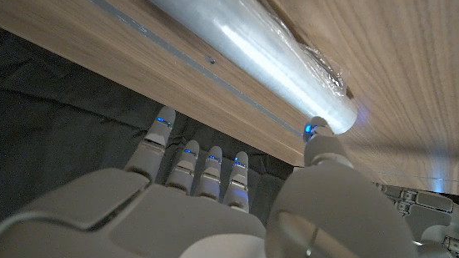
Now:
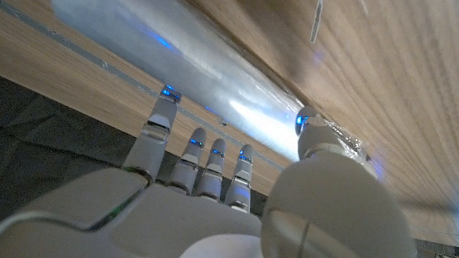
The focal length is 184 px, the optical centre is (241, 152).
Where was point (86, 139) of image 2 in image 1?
[70, 88]
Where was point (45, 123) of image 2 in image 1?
[22, 69]
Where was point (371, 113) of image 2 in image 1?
[355, 40]
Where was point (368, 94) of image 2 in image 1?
[352, 16]
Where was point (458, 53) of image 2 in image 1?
out of view
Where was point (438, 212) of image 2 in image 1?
[411, 154]
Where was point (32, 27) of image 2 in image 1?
out of view
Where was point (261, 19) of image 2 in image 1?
out of view
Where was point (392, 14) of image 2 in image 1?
out of view
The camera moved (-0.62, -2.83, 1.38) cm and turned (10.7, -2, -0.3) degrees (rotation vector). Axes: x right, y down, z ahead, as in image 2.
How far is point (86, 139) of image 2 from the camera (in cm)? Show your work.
Match in image 1: (70, 88)
Lens distortion: small, but non-square pixels can throw off triangulation
Depth by eye ≈ 46.1 cm
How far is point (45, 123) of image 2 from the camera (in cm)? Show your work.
Match in image 1: (22, 69)
Lens distortion: small, but non-square pixels can throw off triangulation
Depth by eye ≈ 42.0 cm
